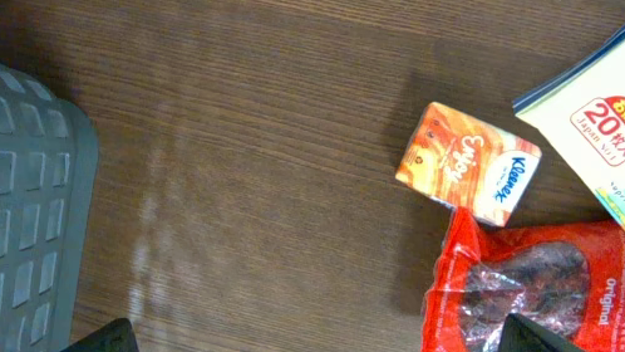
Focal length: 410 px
How far back from the lens is the orange pack at (x=468, y=164)? Give it in cm. Reply in plain English.

The orange pack at (x=468, y=164) has a depth from the camera of 25.0 centimetres.

Ignore everything else; how wide is the orange pack at (x=468, y=164)? Give it in cm. Reply in plain English.

For the orange pack at (x=468, y=164), the width is 7.5 centimetres.

